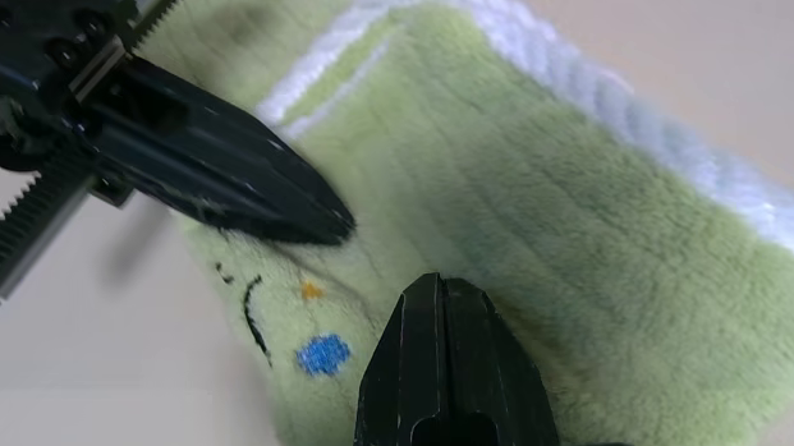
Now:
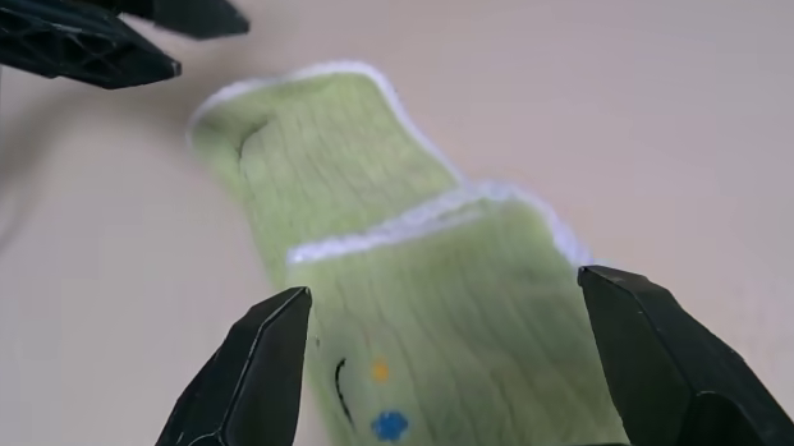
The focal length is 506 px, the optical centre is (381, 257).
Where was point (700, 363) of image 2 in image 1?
on the gripper
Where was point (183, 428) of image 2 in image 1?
on the gripper
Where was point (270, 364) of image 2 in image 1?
on the gripper
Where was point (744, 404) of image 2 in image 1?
on the gripper
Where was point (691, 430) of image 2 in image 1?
on the gripper
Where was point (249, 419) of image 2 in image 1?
on the gripper
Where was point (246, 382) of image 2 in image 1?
on the gripper
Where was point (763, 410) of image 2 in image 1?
on the gripper
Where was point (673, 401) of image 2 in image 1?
on the gripper
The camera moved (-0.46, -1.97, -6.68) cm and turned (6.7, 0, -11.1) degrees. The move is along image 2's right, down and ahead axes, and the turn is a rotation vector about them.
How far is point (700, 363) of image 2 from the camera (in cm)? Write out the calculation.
Match in image 1: it moves with the camera, so can't triangulate
Depth ≈ 8.0 cm
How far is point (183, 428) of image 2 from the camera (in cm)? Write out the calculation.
Match in image 1: it moves with the camera, so can't triangulate
Depth ≈ 7.7 cm
